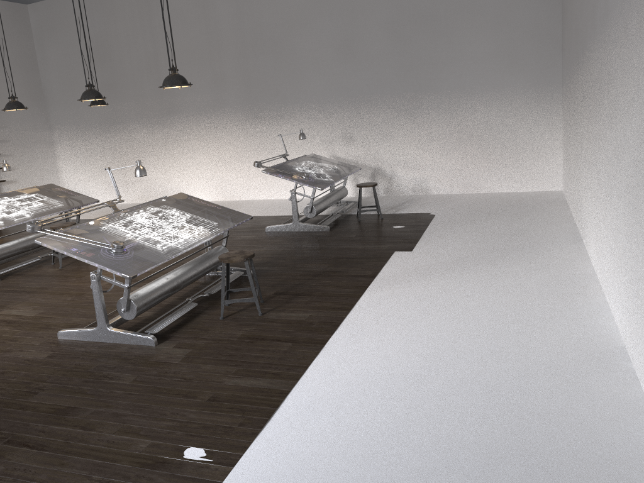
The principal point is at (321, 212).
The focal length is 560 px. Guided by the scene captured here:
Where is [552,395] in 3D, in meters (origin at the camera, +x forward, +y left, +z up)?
(3.20, -1.32, -1.05)

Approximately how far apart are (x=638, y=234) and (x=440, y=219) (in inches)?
182

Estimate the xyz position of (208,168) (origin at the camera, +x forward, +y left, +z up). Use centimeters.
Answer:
(1120, 228, 88)

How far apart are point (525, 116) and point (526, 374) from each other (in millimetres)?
6484

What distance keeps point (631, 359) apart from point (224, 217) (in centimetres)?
384

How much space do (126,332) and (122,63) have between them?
831cm

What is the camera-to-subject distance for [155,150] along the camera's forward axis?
1152cm

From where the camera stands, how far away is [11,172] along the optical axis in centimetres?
1134

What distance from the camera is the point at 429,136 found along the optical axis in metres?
9.63

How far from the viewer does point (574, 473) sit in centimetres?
255

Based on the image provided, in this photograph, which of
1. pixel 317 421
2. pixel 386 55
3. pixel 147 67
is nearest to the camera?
pixel 317 421

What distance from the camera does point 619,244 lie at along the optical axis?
3.84 meters

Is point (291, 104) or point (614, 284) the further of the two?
point (291, 104)

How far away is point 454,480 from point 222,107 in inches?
363

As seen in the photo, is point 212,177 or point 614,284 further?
point 212,177

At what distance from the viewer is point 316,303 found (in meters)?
5.00

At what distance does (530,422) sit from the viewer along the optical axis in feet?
9.72

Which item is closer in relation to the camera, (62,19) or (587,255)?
(587,255)

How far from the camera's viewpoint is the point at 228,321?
15.7ft

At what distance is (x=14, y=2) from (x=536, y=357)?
12.2 meters

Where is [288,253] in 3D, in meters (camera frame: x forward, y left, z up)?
(6.79, 0.40, -0.50)

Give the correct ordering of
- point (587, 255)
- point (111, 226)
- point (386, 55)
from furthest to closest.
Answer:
1. point (386, 55)
2. point (587, 255)
3. point (111, 226)

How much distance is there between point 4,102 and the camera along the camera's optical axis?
11214mm
